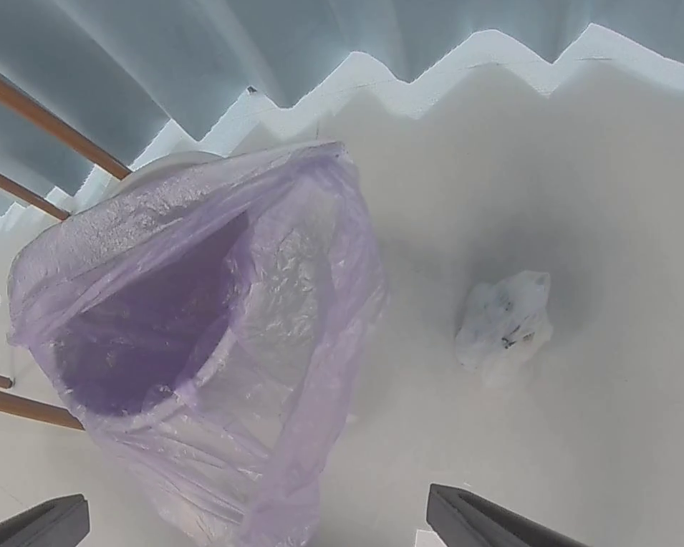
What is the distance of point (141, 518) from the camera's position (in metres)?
0.40

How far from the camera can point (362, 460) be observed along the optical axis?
37.6 cm

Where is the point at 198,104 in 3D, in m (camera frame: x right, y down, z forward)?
(-0.239, -0.304, 0.600)

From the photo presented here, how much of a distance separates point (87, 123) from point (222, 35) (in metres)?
0.32

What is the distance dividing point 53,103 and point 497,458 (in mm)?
854

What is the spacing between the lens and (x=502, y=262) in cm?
42.8

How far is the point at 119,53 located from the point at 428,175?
477 mm

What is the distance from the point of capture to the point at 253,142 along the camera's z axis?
64.1 centimetres

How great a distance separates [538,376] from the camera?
0.37 meters

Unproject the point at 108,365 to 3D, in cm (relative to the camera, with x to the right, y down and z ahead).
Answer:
(-18.9, 7.3, 26.0)

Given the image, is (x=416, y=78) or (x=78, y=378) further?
(x=416, y=78)

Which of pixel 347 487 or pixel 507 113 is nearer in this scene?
pixel 347 487

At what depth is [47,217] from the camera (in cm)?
80.5

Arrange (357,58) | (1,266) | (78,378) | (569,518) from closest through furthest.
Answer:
1. (78,378)
2. (569,518)
3. (357,58)
4. (1,266)

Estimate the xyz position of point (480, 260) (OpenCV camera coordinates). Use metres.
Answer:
(0.161, -0.016, 0.436)

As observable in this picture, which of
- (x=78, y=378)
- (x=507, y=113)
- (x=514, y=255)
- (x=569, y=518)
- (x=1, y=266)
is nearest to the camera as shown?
(x=78, y=378)

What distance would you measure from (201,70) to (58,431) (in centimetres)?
69.6

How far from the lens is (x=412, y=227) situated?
0.48 metres

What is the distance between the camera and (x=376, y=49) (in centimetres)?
53.4

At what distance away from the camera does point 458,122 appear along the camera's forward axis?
52.6 cm

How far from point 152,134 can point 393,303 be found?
62.2 cm

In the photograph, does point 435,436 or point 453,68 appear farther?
point 453,68

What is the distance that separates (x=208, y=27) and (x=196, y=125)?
0.17 meters
